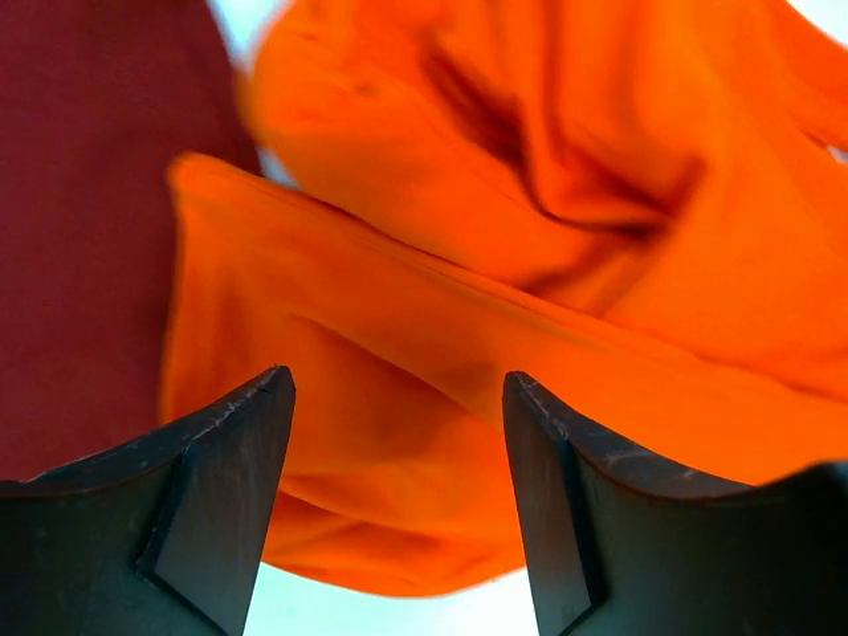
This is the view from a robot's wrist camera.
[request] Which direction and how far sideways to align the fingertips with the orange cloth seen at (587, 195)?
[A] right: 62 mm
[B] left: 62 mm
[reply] [A]
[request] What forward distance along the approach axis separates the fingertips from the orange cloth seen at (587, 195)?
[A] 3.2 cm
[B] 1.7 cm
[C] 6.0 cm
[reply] [C]
